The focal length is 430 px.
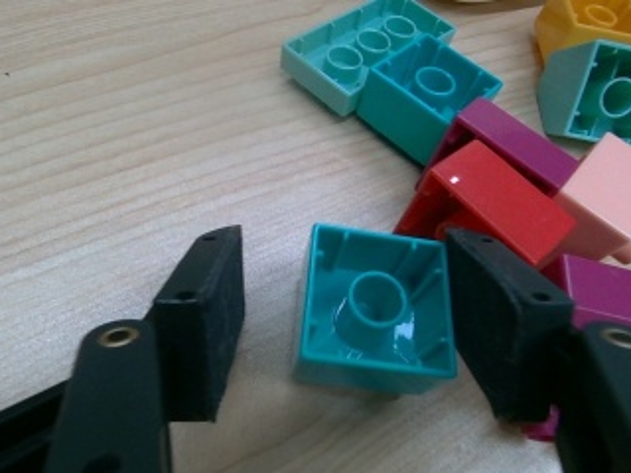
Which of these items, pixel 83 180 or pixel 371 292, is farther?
pixel 83 180

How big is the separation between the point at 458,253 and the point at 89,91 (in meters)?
0.127

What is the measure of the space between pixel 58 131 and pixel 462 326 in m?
0.127

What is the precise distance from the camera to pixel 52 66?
142mm

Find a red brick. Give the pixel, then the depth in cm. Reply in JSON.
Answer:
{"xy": [486, 202], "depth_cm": 10.0}

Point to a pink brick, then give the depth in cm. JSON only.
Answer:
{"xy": [618, 196], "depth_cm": 10.8}

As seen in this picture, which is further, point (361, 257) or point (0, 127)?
point (0, 127)

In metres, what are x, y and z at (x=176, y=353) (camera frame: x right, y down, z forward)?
(-0.023, 0.019, 0.069)

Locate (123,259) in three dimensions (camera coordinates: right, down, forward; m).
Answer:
(-0.051, 0.006, 0.111)

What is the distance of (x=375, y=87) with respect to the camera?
13.5cm

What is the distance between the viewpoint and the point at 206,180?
128 millimetres

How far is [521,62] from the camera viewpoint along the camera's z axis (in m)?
0.186

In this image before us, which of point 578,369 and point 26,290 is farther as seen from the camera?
point 26,290

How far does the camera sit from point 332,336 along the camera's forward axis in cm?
8.8

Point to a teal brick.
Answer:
(377, 306)

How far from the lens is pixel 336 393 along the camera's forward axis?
10.3cm

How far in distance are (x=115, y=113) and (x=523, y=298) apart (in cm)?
12.9

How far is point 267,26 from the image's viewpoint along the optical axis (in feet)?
0.563

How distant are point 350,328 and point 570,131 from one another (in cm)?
13.0

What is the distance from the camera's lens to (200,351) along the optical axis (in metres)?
0.068
